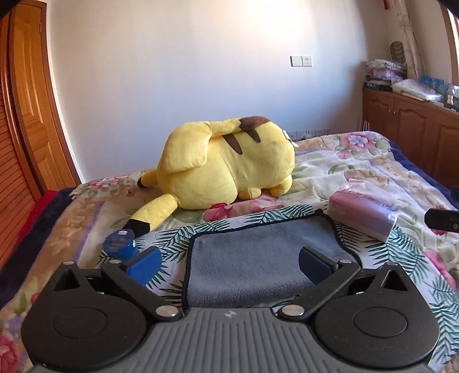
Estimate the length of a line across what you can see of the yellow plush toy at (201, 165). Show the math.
Actual size ≈ 23.0 cm
Edges: (190, 122), (213, 206)
Size in the image = sqrt((213 - 190)^2 + (206 - 122)^2) = 87 px
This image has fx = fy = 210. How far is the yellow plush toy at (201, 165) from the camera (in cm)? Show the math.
Depth = focal length * actual size / size in the image = 210 * 23.0 / 87 = 55.5 cm
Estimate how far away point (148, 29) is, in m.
1.060
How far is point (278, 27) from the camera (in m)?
1.155
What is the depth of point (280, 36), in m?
1.191
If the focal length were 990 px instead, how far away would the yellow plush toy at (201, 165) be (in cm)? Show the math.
Depth = focal length * actual size / size in the image = 990 * 23.0 / 87 = 261.7 cm
